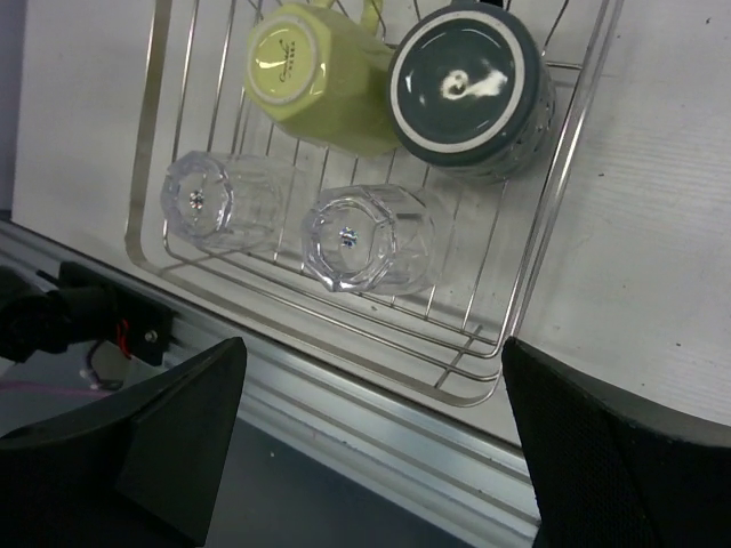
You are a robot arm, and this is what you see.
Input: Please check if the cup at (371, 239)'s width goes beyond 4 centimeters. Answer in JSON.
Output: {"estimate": true}
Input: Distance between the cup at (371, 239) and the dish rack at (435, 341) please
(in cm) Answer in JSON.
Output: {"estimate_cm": 14.1}
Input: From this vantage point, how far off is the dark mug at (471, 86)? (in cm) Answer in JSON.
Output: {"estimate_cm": 22.6}
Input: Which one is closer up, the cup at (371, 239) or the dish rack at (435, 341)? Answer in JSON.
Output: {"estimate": "cup"}
